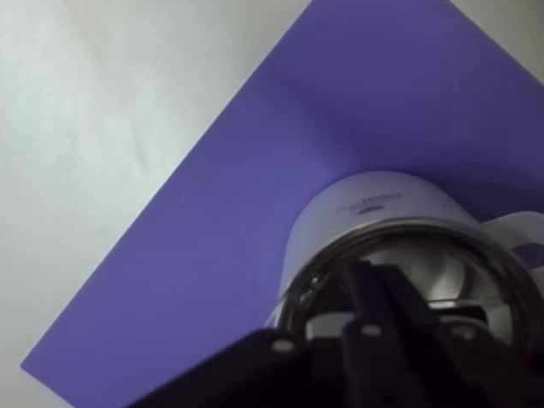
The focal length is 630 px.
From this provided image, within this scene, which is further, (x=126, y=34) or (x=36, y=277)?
(x=36, y=277)

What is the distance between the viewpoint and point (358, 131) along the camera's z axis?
0.914ft

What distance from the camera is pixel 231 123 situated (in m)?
0.282

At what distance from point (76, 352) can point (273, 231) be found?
118 millimetres

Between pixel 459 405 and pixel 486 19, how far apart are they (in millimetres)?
200

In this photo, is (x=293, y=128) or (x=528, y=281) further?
(x=293, y=128)

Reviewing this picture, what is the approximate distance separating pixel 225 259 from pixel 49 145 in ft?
0.318

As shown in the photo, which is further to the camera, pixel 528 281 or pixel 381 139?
pixel 381 139

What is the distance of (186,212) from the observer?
0.292 meters

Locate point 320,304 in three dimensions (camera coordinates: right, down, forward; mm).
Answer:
(14, 29, 182)

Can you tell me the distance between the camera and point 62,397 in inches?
12.46

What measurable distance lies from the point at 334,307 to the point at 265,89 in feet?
0.414

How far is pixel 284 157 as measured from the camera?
0.283 m

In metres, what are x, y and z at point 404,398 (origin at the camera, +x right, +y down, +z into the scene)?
(0.021, 0.030, 0.096)

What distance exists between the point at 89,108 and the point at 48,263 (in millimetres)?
78

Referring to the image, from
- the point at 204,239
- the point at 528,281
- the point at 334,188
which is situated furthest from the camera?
the point at 204,239

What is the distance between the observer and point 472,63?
0.884 feet

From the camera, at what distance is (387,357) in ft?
0.378

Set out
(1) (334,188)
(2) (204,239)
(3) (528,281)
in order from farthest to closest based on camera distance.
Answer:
(2) (204,239) → (1) (334,188) → (3) (528,281)

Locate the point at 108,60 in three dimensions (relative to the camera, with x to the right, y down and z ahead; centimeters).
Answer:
(-7.2, -6.3, 28.1)

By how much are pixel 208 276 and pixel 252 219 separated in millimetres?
35

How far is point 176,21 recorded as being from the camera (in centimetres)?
27.5

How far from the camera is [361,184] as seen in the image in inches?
9.85
